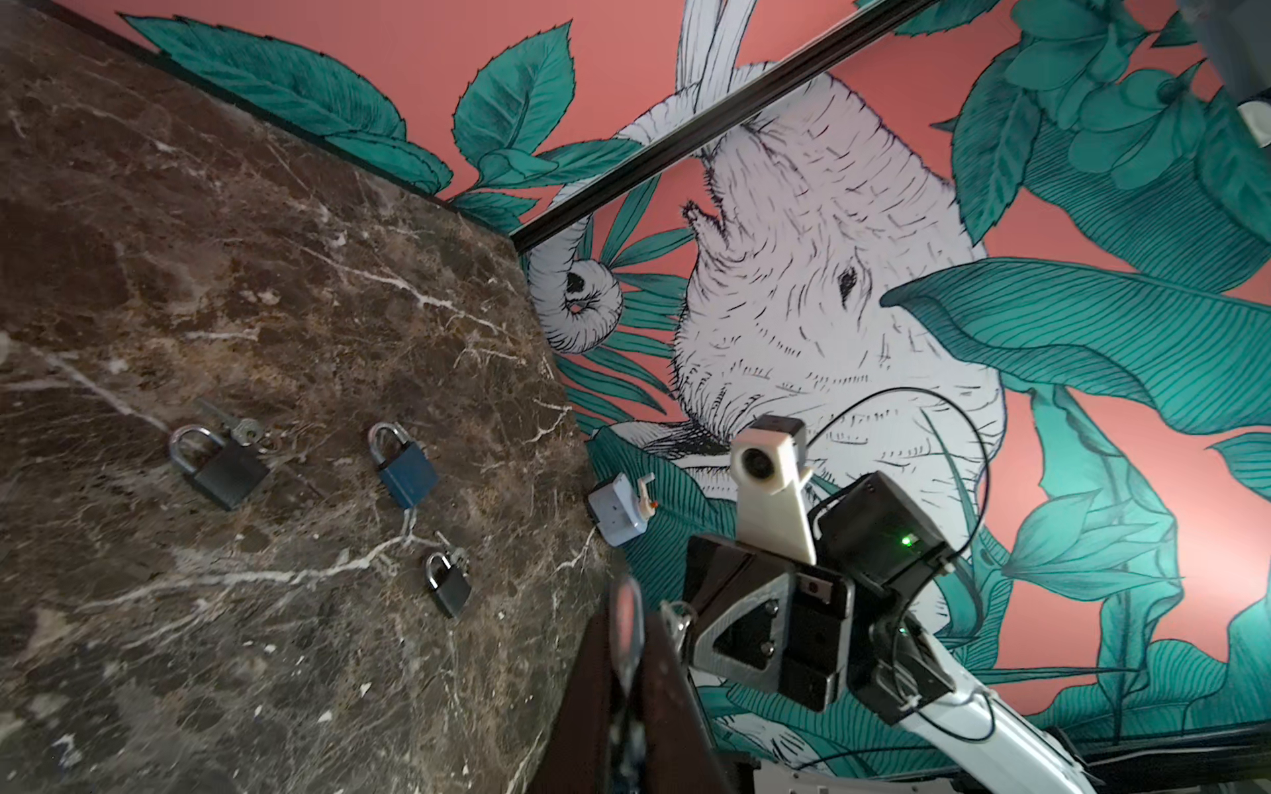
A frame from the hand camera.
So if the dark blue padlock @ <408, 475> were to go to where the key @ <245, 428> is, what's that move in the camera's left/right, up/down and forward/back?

6.4 cm to the left / 4.6 cm up / 9.0 cm back.

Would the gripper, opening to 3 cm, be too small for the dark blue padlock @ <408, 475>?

Yes.

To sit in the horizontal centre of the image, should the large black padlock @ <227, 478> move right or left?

Right.

